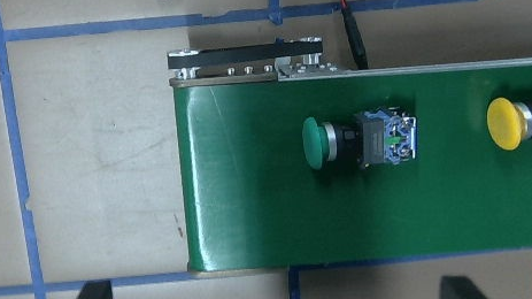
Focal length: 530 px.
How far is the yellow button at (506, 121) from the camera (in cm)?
40.0
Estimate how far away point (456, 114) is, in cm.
40.4
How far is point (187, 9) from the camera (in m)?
0.459
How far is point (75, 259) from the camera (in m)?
0.500
